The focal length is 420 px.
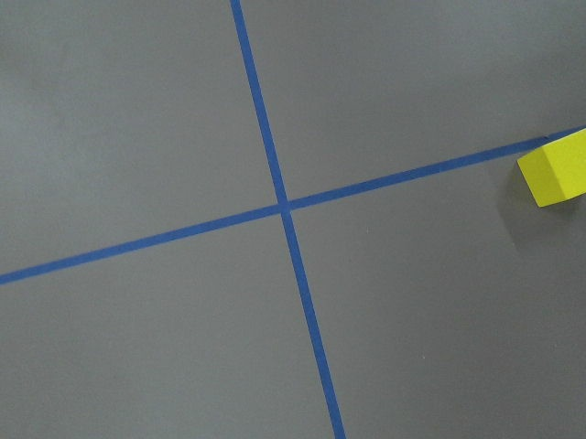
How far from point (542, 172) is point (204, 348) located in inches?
14.20

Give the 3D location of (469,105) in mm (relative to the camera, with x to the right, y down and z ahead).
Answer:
(177, -117, 427)

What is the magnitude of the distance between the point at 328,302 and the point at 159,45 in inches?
12.93

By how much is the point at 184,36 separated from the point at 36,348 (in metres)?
0.367

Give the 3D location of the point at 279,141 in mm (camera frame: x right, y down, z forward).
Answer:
(-14, -83, 441)

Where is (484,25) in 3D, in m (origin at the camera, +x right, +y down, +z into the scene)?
(0.196, -0.201, 0.434)

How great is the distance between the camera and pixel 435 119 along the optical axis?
1.408ft

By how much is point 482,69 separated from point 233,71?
25.5cm

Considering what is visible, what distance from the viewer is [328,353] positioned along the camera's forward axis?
16.45 inches

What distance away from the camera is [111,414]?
430 millimetres

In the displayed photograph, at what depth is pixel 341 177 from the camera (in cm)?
43.2

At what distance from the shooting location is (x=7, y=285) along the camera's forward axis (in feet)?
1.480

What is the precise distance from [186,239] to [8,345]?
0.220 meters

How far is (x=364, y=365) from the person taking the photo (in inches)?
16.29

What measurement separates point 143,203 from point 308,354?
23.0 centimetres

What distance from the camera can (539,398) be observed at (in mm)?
398

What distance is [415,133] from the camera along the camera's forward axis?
0.430 meters

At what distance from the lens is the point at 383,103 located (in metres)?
0.435

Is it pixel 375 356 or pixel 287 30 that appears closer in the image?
pixel 375 356

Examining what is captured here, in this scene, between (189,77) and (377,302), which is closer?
(377,302)
